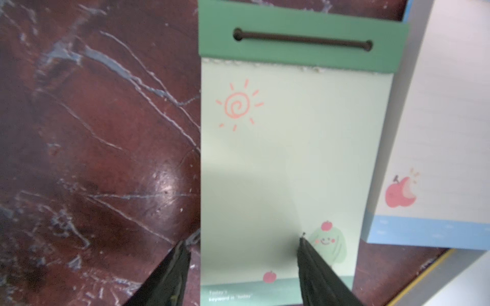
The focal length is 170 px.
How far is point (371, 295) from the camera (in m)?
0.125
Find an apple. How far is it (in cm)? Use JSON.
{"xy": [269, 276], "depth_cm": 9.9}
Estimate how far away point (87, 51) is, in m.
0.081
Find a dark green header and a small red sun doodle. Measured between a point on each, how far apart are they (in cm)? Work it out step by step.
Dark green header: at (223, 16), depth ~ 6.8 cm
Small red sun doodle: at (237, 104), depth ~ 7.8 cm
Difference across the image ~ 3.1 cm
Depth difference = 7.8 - 6.8 = 1.0 cm
Total distance = sqrt(difference across the image**2 + depth difference**2) = sqrt(3.1**2 + 1.0**2) = 3.3 cm
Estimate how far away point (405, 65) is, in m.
0.089
